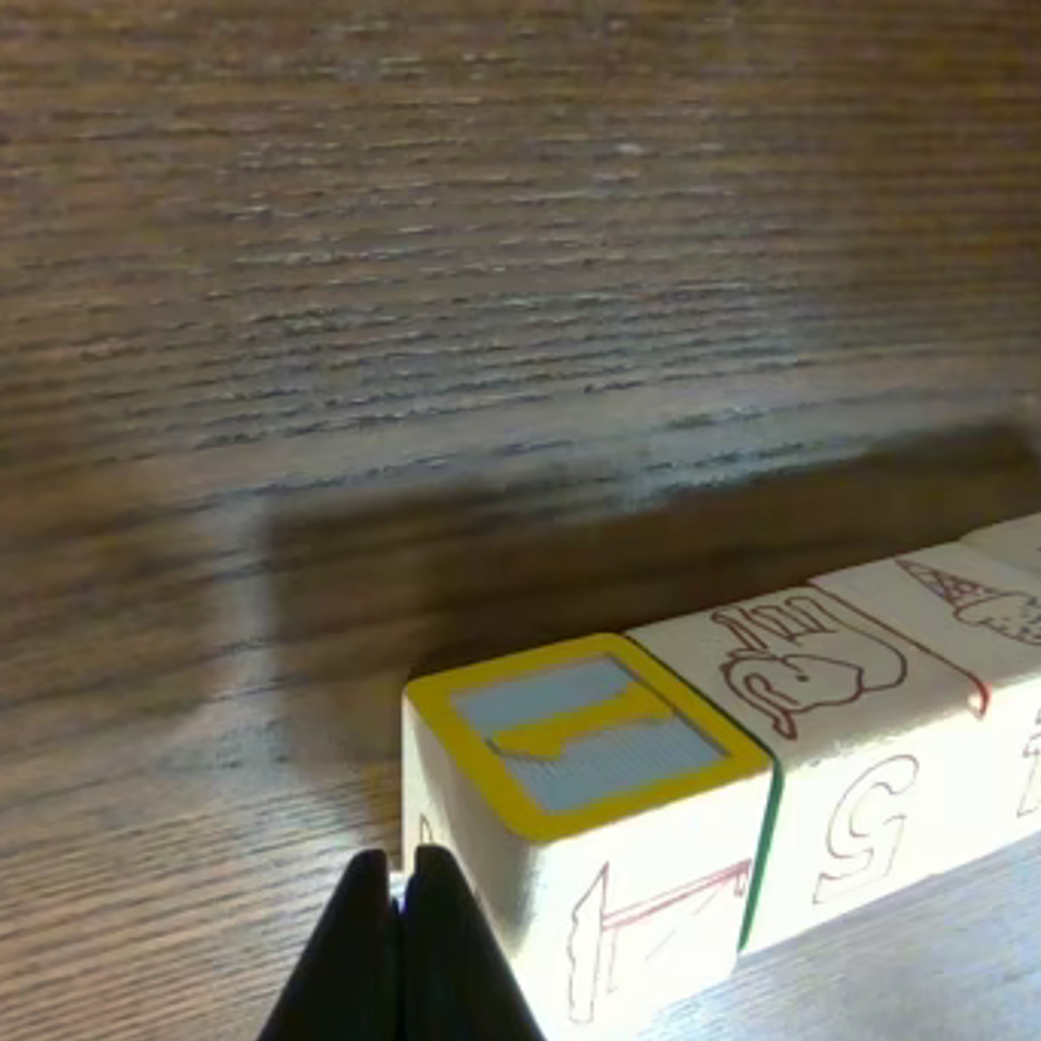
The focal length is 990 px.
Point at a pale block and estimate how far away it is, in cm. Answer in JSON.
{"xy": [585, 786], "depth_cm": 9.5}
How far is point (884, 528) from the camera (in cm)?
13.8
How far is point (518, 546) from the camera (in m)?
0.113
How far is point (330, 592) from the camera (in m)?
0.105
